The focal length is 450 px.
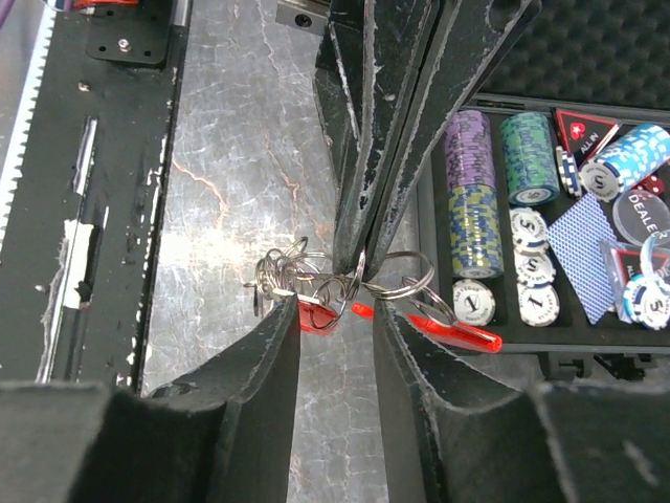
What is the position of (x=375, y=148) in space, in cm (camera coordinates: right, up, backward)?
(1.1, 2.7, -12.0)

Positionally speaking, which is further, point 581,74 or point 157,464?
point 581,74

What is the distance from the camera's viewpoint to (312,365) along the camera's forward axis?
1.205 feet

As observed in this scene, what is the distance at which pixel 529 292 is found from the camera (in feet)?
1.17

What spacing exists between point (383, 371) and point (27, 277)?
0.35m

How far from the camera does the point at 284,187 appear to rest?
0.41m

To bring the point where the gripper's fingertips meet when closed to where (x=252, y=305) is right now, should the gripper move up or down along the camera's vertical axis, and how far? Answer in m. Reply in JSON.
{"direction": "down", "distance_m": 0.027}

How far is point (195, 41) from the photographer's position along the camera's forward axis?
0.44 meters

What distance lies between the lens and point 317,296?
149 millimetres

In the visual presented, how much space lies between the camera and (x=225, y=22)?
446 mm

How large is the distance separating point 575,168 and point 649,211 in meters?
0.07

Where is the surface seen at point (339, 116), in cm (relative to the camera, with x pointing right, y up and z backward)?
(0.2, 4.6, -15.6)

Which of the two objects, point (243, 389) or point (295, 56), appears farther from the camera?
point (295, 56)

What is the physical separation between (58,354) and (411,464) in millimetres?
355

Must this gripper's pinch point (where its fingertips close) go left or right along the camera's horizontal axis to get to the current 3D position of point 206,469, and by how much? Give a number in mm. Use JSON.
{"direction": "left", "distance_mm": 17}

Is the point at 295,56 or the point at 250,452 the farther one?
the point at 295,56

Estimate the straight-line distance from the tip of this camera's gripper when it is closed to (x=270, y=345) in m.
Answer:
0.05

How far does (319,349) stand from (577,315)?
0.20 m

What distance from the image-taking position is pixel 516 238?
36.7 cm

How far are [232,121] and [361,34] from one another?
11.66 inches

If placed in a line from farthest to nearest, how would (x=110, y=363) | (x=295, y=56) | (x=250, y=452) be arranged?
(x=295, y=56) > (x=110, y=363) > (x=250, y=452)

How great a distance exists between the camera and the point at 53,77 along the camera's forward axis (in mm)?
406

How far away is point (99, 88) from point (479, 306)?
381 mm

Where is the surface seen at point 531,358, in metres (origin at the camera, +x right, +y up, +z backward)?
(0.170, -0.093, -0.386)

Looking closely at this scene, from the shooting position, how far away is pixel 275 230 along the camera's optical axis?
394 millimetres

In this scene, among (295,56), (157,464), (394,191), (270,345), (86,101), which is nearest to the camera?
(157,464)

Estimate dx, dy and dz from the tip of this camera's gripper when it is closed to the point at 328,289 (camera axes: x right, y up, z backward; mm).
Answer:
(-3, 5, 3)
